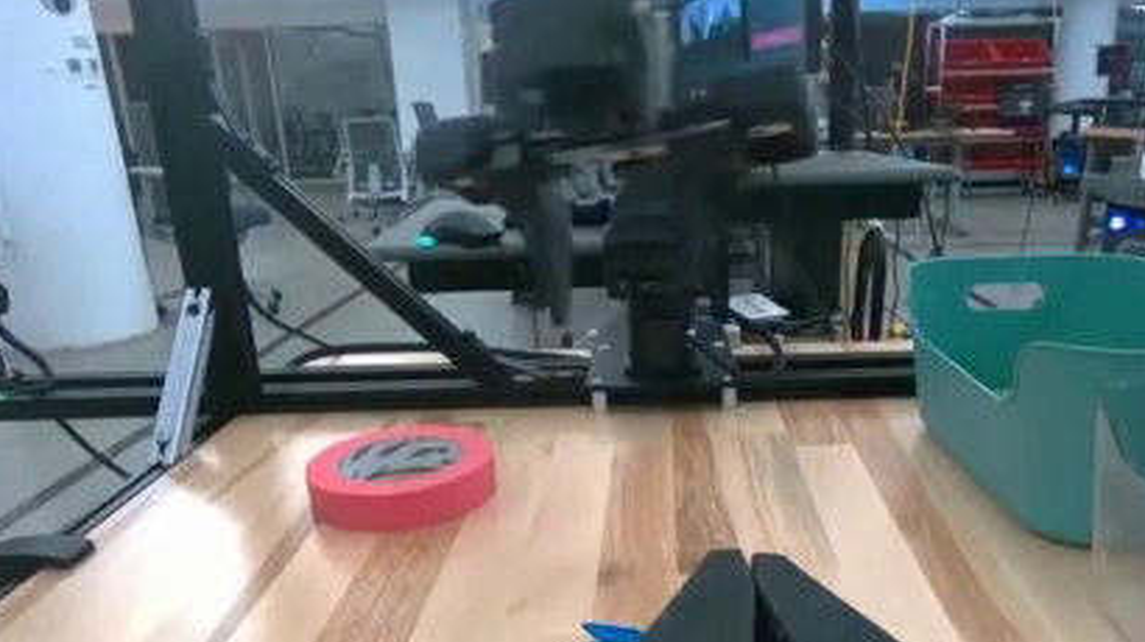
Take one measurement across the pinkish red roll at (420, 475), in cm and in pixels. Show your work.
Physical size ≈ 11.1 cm
Edges: (308, 488), (491, 468)
Size in the image = √((491 − 308)² + (488 − 468)²) = 184 px
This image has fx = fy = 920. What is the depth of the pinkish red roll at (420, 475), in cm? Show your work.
Distance from the camera = focal length × physical size ÷ size in the image = 920 × 11.1 ÷ 184 = 55.5 cm
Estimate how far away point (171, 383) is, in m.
0.676
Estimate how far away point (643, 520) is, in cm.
55.5
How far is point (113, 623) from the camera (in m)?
0.458
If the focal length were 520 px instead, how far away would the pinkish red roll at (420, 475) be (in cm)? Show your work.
Distance from the camera = focal length × physical size ÷ size in the image = 520 × 11.1 ÷ 184 = 31.4 cm
